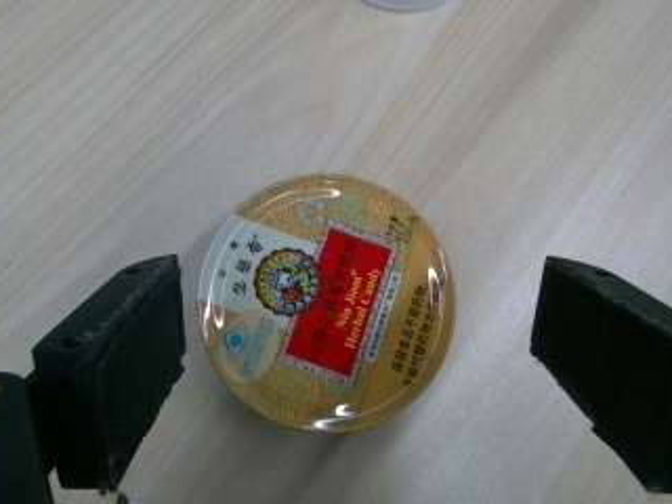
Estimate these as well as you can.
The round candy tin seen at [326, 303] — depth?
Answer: Somewhere near 122 mm.
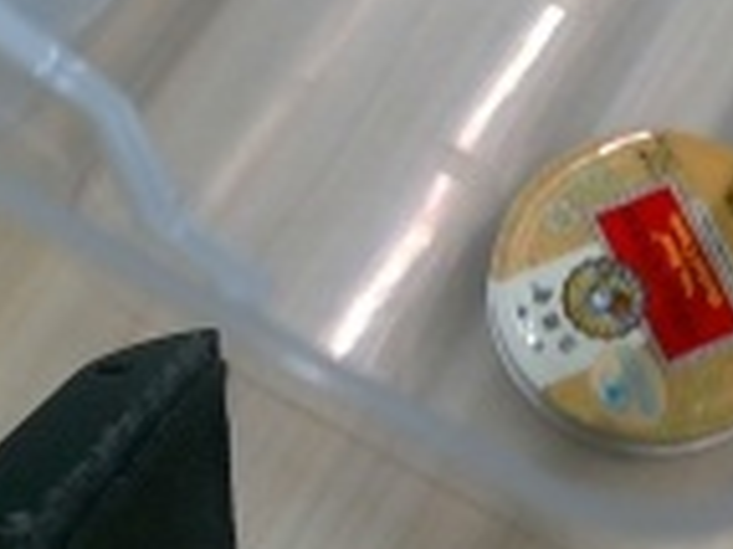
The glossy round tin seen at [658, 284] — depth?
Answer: Somewhere near 229 mm.
